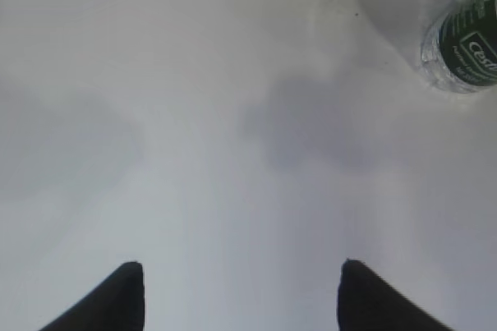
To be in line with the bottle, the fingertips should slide 13.6 centimetres right.
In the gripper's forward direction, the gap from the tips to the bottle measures 16.5 centimetres.
